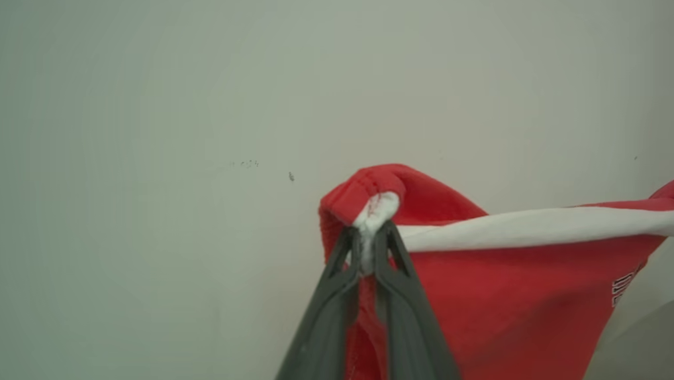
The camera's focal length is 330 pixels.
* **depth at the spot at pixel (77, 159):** 20.7 cm
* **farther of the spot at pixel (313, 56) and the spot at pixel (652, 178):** The spot at pixel (652, 178)
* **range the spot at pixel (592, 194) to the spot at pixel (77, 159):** 56.4 cm
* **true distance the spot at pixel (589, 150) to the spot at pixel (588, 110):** 5.4 cm
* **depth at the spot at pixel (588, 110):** 39.7 cm
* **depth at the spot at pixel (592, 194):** 42.0 cm
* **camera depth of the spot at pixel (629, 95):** 44.7 cm
